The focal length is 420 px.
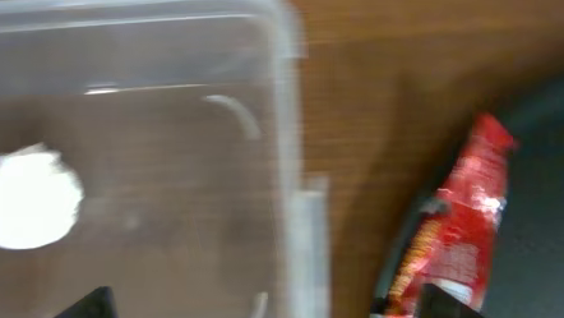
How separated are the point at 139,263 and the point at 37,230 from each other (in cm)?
5.9

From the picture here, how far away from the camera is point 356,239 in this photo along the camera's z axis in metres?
0.248

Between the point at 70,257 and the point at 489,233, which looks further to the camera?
the point at 70,257

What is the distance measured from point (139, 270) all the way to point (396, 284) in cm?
14.9

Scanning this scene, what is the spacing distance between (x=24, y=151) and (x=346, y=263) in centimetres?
19.1

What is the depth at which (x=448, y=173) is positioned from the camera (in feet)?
0.766

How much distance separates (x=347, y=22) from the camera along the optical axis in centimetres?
25.8

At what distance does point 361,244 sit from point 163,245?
11.8cm

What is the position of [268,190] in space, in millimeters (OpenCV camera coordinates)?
(-8, 19, 249)

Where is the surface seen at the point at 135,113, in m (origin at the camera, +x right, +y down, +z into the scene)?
(-0.089, -0.028, 0.250)

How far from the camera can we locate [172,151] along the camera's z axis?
0.818 ft

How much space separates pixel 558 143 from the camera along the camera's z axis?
0.247m

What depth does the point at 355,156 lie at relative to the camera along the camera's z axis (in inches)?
9.91

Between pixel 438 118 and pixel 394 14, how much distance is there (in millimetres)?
69

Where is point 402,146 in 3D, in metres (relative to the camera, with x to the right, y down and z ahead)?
(0.072, -0.008, 0.252)

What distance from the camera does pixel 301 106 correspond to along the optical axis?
254mm

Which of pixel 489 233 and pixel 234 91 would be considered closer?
pixel 489 233

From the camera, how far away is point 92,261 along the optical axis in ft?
0.807

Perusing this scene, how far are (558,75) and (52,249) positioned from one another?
0.325m

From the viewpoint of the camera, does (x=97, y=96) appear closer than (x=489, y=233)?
No

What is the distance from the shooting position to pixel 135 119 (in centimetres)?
25.0
